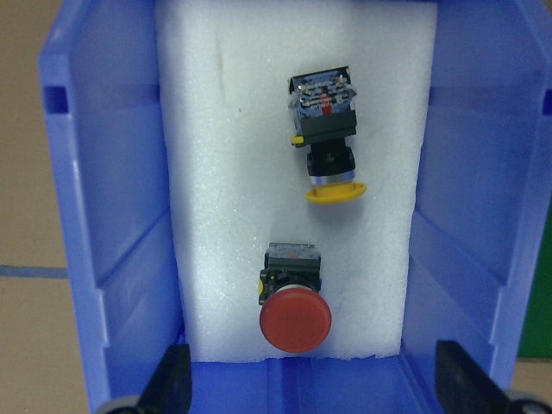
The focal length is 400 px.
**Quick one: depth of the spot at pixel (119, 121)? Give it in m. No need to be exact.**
0.20

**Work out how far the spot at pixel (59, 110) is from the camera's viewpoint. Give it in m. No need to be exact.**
0.15

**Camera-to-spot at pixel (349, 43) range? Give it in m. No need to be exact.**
0.25

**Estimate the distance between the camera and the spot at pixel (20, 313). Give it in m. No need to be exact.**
0.33

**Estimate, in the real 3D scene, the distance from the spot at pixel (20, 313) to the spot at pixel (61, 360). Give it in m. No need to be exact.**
0.05

